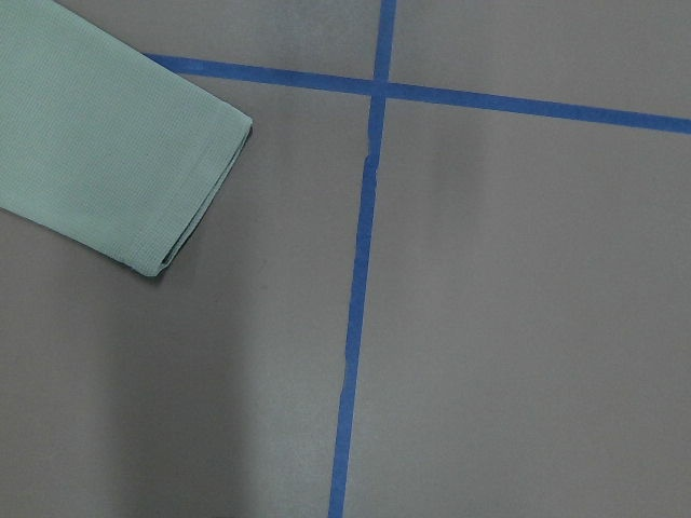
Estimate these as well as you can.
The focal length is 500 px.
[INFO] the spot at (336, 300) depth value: 339 millimeters
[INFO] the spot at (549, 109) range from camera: 340 millimeters
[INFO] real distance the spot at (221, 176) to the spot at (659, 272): 311 millimeters
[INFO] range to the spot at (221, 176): 329 millimeters
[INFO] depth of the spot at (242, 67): 325 millimeters
